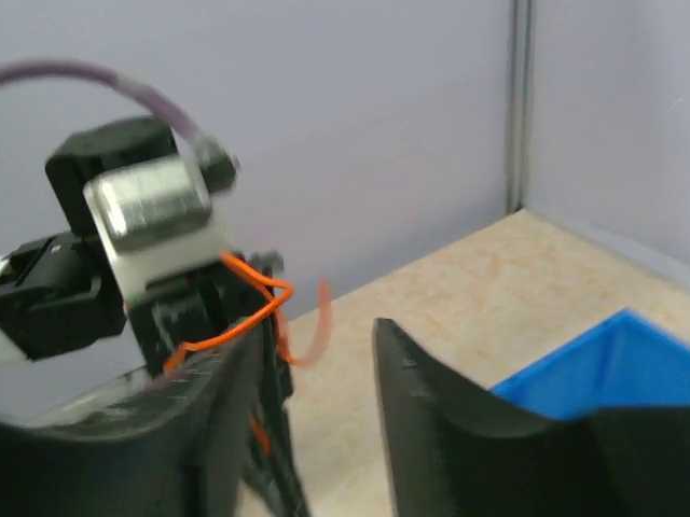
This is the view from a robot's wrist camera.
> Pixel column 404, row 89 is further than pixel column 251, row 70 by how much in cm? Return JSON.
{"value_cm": 12.1}
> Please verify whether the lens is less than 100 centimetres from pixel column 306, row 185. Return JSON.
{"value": true}
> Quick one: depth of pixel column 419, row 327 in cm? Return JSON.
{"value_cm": 72.3}
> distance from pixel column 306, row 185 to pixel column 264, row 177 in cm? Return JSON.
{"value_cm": 7.4}
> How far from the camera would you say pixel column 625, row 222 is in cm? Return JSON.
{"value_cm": 77.4}
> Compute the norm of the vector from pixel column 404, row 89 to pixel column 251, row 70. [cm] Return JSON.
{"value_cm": 25.3}
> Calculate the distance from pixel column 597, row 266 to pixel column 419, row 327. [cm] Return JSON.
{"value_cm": 31.4}
